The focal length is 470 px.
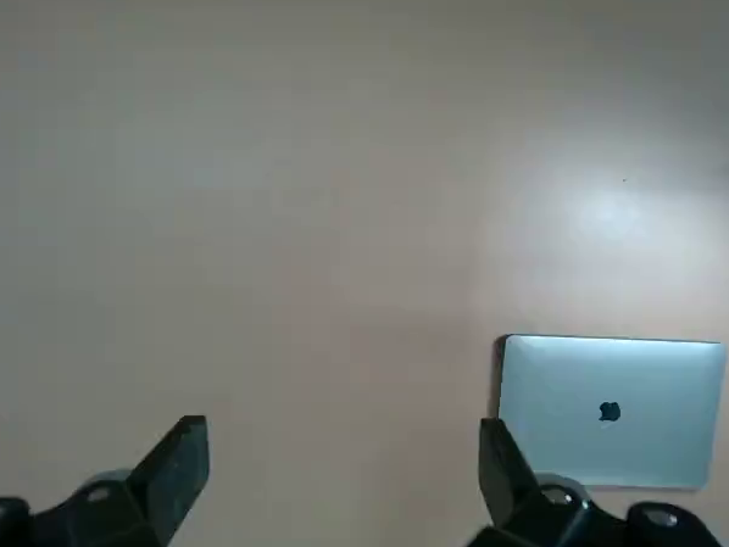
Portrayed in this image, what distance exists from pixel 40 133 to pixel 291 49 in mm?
336

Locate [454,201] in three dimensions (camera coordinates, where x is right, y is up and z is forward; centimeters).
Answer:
(11.6, 9.3, 60.8)

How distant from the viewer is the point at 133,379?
64.1cm

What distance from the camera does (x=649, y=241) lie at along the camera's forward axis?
2.013 ft

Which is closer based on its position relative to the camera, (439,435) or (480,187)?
(480,187)

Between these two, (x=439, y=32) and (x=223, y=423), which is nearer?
(x=439, y=32)

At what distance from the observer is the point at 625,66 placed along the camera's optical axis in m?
0.584

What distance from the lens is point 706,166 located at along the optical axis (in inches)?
23.63

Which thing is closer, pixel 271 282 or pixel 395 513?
pixel 271 282

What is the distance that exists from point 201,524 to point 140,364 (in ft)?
0.800

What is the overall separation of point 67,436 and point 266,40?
0.592 metres

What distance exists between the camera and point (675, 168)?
601mm

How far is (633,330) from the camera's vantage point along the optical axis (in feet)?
2.063

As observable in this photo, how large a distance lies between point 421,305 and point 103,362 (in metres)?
0.434

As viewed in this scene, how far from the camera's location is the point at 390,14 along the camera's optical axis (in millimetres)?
578

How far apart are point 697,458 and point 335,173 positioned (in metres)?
0.630

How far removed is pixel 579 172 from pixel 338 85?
0.327m

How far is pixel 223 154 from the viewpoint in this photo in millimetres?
602

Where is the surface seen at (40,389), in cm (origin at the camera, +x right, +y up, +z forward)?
(-43.9, -15.7, 64.3)

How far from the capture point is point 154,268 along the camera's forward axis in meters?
0.621

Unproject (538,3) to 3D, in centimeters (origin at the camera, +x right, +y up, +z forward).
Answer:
(21.5, 33.5, 57.5)
